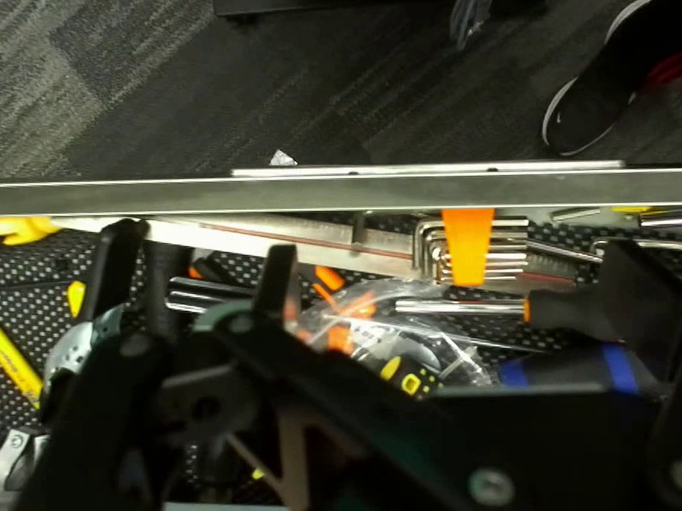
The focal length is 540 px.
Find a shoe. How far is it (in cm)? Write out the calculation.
Position in the image: (580, 119)
Edges: (561, 88), (605, 133)
Size in the image = √((605 − 561)² + (133 − 88)²) = 63 px
True size ≈ 11.8 cm
Distance = focal length × true size / size in the image = 540 × 11.8 / 63 = 101.1 cm
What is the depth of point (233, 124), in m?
1.10
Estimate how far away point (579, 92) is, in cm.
98.8
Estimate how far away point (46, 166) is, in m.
1.15
